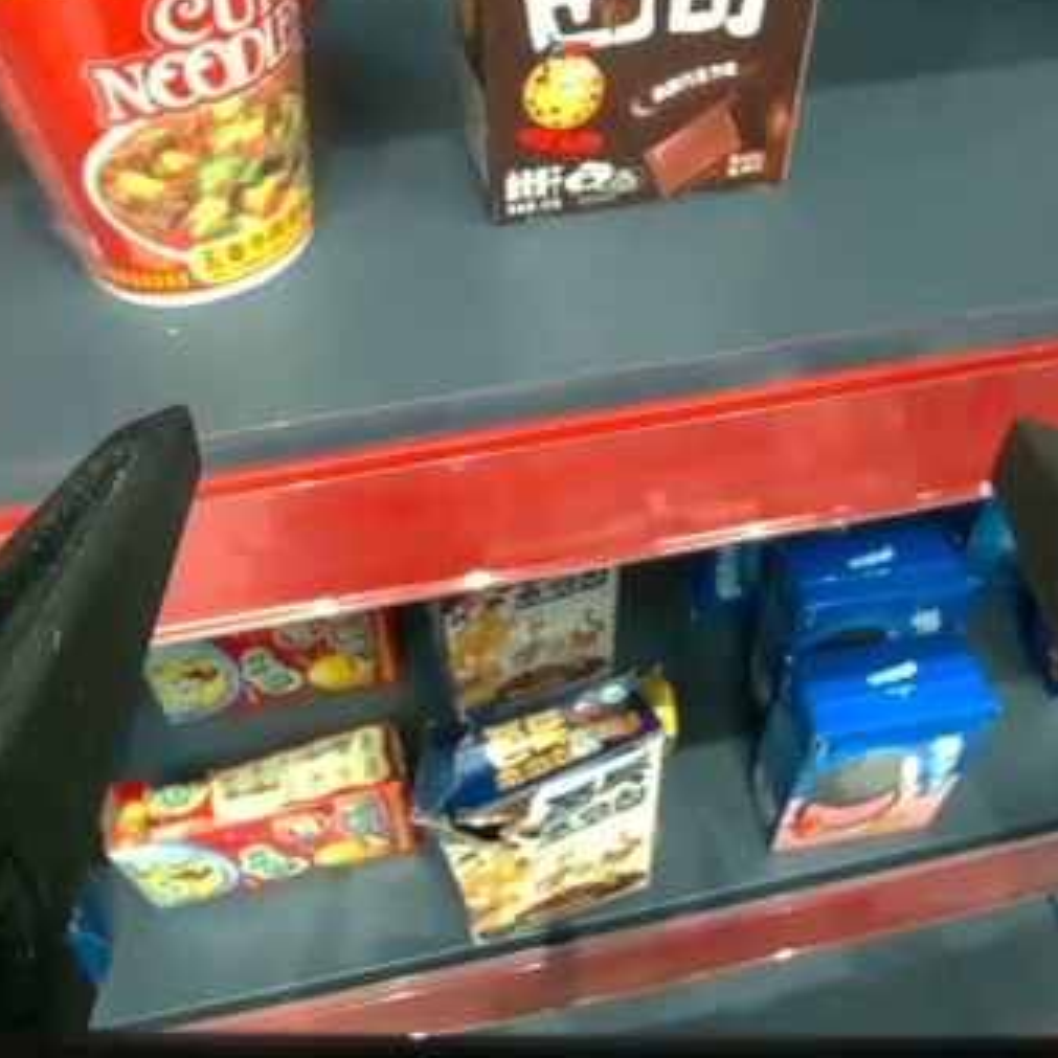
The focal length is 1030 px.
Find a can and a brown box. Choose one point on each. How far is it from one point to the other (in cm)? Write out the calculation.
Can: pixel (127, 23), depth ≈ 20.4 cm
Brown box: pixel (635, 26), depth ≈ 26.1 cm
Offset in the image plane ≈ 11.2 cm
Depth offset = 26.1 − 20.4 = 5.7 cm
Distance = √(offset in the image plane² + depth offset²) = √(11.2² + 5.7²) = 12.6 cm
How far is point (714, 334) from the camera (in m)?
0.260
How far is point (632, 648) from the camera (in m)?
0.679
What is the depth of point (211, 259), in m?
0.263
